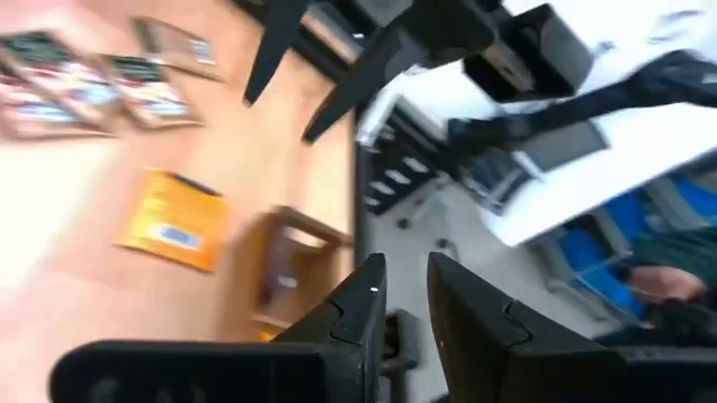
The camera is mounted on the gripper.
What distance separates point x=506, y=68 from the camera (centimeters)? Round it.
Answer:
around 16 centimeters
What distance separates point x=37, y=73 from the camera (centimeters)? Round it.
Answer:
around 25 centimeters
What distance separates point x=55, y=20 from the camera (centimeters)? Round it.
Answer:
around 29 centimeters
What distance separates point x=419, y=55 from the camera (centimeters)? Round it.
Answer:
around 14 centimeters
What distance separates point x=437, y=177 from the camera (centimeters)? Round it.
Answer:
around 74 centimeters
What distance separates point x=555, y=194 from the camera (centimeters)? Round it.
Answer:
around 288 centimeters
